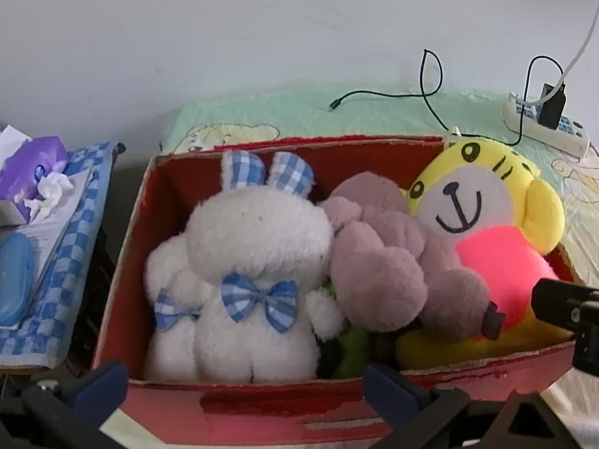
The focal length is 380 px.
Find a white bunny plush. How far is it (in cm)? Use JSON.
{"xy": [259, 244], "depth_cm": 17.6}
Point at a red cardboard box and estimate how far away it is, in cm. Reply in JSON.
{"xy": [323, 409], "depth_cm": 16.7}
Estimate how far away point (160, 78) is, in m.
0.574
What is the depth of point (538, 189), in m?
0.181
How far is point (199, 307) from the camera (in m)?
0.206
